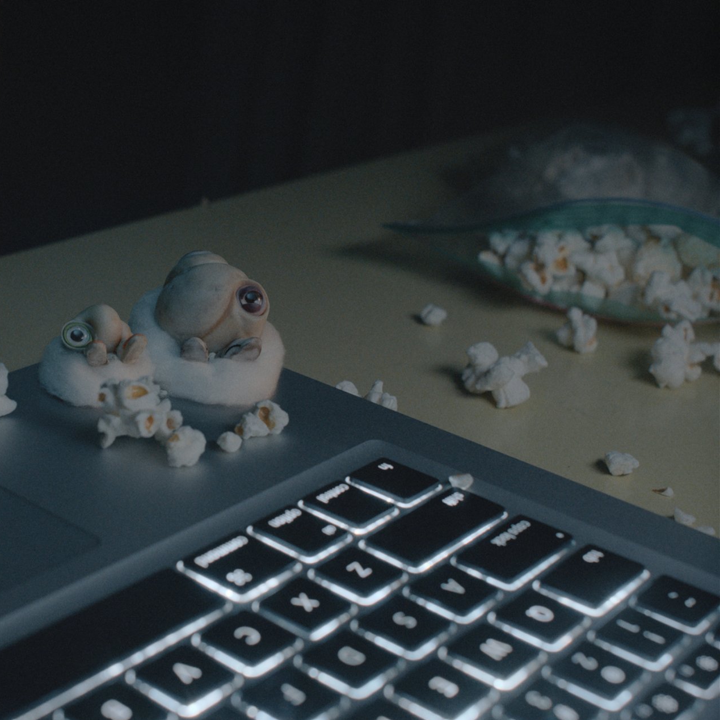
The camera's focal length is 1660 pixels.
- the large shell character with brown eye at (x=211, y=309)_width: 0.03 meters
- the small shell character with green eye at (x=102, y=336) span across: 0.02 meters
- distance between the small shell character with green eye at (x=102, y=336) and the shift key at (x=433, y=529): 0.10 meters
